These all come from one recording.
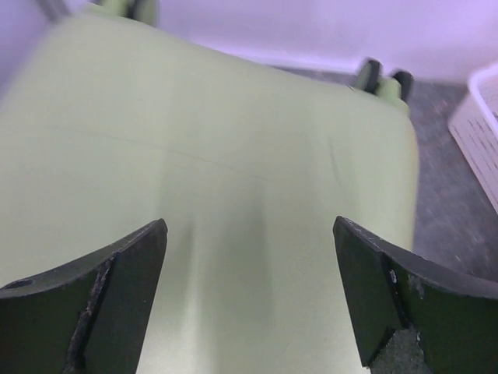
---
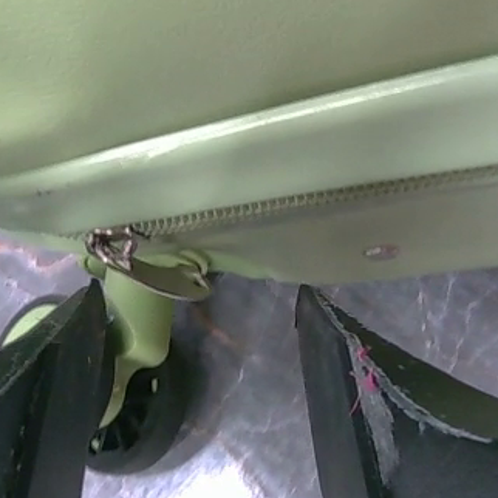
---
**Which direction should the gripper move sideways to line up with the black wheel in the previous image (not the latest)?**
right

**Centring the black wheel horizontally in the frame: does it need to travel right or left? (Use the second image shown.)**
right

